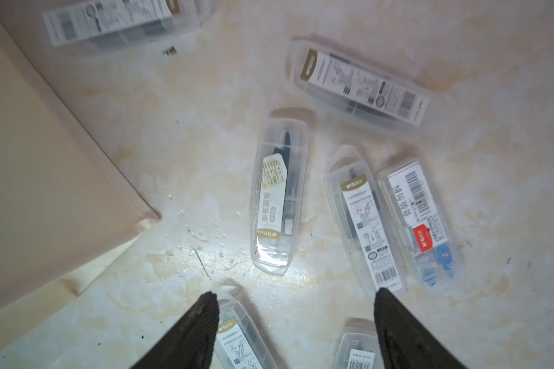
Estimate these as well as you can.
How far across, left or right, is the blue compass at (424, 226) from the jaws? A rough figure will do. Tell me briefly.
It comes to 5 inches to the right.
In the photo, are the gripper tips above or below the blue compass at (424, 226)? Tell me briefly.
The gripper tips appear below the blue compass at (424, 226) in the photo.
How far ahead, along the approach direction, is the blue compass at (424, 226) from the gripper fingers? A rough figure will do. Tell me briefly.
Approximately 4 inches.
